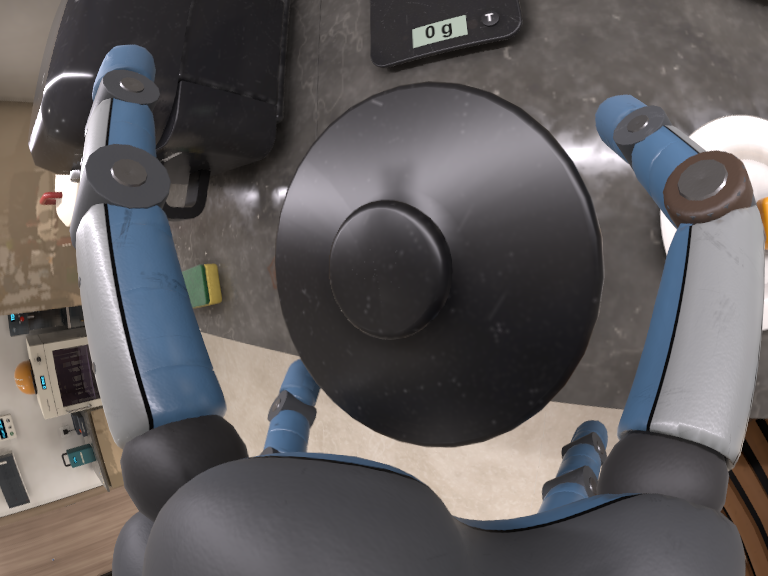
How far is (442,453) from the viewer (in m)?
1.401

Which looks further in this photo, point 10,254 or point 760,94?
point 10,254

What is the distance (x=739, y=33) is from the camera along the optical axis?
18.1 cm

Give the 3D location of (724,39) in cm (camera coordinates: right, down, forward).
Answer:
(29.3, -21.4, 19.2)

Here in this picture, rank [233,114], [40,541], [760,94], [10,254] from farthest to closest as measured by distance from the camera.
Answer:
[40,541] > [10,254] > [233,114] > [760,94]

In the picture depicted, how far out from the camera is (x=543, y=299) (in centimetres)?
11.6

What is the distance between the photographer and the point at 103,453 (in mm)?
2032

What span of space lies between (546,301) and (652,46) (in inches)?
11.92

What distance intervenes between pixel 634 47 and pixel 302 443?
1.277ft

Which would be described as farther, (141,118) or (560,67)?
(560,67)

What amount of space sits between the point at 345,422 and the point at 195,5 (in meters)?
1.631

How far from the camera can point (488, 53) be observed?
1.049 ft

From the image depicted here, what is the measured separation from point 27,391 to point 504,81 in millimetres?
2854

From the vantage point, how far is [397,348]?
0.148 meters

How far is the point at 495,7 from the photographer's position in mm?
290

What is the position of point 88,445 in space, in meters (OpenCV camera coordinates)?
(-2.074, 1.106, 2.017)

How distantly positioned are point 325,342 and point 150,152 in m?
0.112

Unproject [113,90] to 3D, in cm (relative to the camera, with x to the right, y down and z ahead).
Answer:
(-7.5, -5.5, 7.9)

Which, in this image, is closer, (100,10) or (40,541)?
(100,10)

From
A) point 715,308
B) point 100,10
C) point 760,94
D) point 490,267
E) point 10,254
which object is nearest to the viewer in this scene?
point 715,308

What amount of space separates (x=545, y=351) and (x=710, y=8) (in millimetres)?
364

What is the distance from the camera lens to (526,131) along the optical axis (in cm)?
11.4

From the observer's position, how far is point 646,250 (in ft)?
0.872
